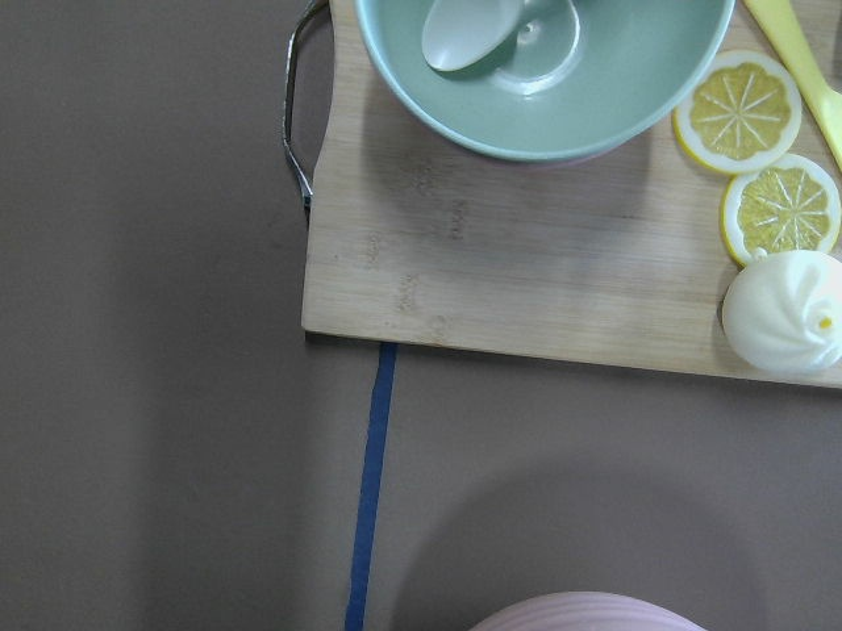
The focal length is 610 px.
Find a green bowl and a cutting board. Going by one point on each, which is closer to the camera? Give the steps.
Green bowl: at (583, 79), depth: about 26.3 cm
Cutting board: at (595, 262), depth: about 29.7 cm
Comparison: 26.3 < 29.7
Answer: green bowl
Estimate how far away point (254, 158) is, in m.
0.302
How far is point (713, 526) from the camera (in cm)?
31.6
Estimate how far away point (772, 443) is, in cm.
31.2
